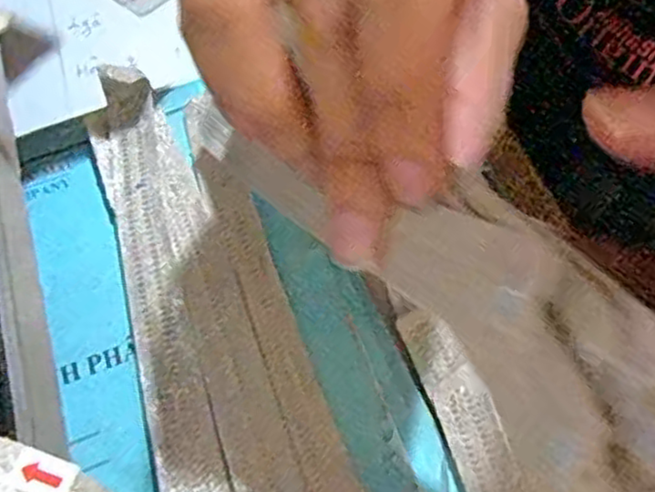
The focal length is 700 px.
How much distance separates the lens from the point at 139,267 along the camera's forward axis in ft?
0.860

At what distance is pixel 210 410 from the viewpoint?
9.46 inches

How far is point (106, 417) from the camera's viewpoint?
24.8 centimetres

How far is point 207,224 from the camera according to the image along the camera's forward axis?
26.9cm

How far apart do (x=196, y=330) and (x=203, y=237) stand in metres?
0.036

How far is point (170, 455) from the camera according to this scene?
23.3 cm

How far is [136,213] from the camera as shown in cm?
27.0

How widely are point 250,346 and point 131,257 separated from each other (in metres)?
0.057

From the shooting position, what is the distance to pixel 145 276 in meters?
0.261

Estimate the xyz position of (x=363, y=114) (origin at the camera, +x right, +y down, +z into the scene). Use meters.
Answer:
(0.007, -0.027, 0.140)

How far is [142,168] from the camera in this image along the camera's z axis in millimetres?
277

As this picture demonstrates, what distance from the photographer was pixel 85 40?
325 mm

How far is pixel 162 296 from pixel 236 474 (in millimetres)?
67

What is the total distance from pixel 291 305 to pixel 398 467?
64mm

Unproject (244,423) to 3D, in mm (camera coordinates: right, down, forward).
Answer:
(-27, 57, 238)

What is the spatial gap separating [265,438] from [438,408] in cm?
6.1

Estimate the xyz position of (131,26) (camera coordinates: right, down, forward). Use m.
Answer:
(-0.092, -0.104, 0.328)
